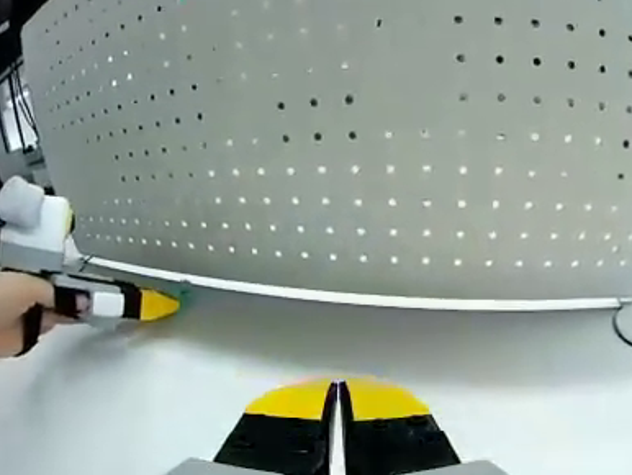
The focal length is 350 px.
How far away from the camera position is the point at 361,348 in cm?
26.5

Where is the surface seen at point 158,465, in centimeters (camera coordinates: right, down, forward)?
(-10.9, 15.8, 18.2)

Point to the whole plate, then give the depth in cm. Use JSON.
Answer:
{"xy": [442, 110], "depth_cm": 20.7}

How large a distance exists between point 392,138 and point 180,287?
28.0 cm

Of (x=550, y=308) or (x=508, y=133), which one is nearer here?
(x=508, y=133)

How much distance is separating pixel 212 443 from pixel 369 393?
6.50 inches

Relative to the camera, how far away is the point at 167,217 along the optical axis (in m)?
0.34

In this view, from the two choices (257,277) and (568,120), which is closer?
(568,120)

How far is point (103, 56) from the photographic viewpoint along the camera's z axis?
264mm

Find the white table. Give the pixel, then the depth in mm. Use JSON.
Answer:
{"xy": [573, 438], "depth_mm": 148}

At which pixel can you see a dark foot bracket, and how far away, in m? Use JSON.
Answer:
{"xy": [619, 331], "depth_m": 0.204}

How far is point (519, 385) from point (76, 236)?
569mm

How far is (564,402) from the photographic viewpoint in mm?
175

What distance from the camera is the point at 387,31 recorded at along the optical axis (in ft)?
0.63

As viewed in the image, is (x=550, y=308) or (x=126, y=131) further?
(x=126, y=131)

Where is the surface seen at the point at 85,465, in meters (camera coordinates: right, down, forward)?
(-0.173, 0.173, 0.173)

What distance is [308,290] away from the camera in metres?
0.33

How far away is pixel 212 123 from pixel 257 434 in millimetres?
250

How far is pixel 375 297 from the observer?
0.31 metres

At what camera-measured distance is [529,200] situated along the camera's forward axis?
0.710ft
